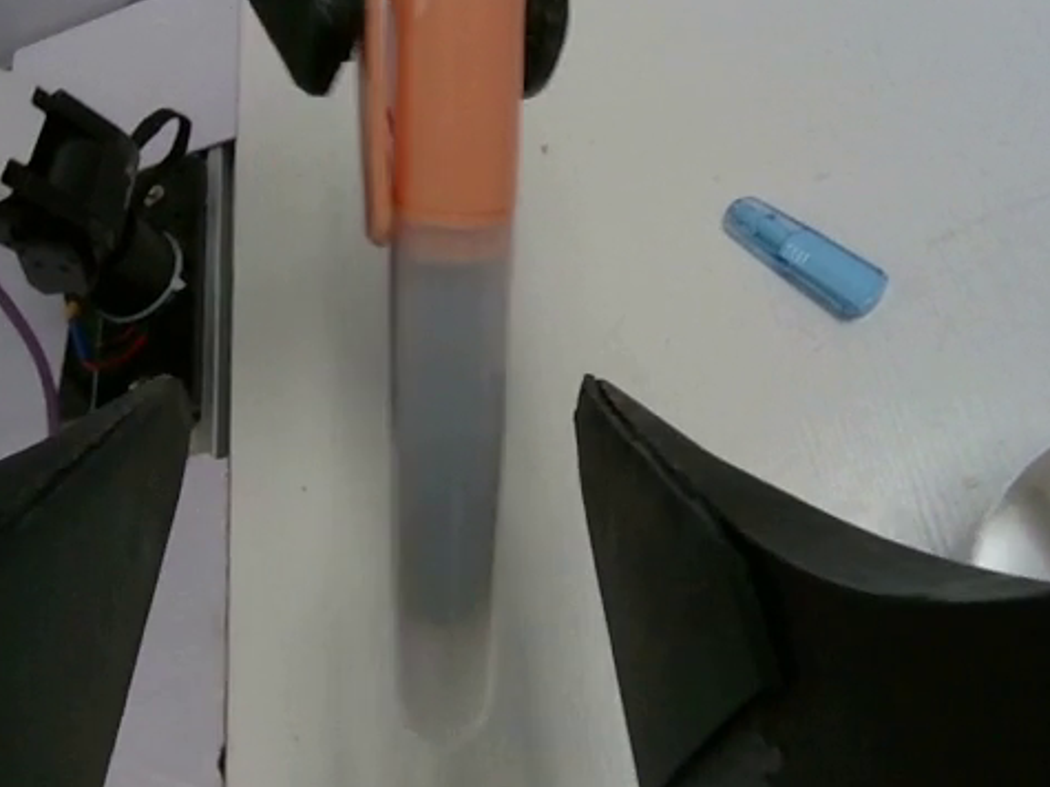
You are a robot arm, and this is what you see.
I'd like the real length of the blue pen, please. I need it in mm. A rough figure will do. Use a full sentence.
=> The real-world length of the blue pen comes to approximately 85 mm.
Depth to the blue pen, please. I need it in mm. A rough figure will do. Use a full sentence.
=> The camera sees the blue pen at a depth of 409 mm.
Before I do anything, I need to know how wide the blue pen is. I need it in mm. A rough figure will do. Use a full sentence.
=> A grasp on the blue pen requires a jaw opening of about 27 mm.
